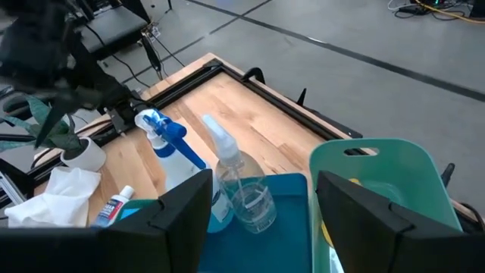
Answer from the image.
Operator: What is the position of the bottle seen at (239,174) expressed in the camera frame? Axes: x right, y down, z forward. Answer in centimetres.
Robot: (-0.5, 5.7, 37.9)
